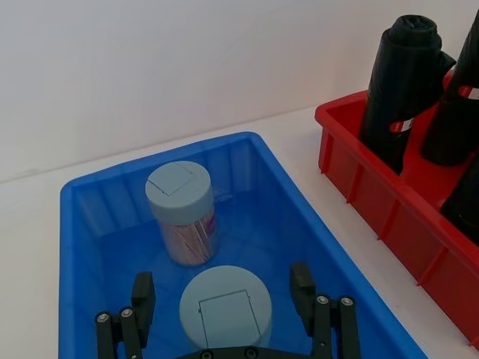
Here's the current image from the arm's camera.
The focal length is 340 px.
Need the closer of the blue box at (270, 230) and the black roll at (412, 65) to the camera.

the black roll

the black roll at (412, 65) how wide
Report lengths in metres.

0.049 metres

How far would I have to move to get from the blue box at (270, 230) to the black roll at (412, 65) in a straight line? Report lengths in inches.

6.5 inches

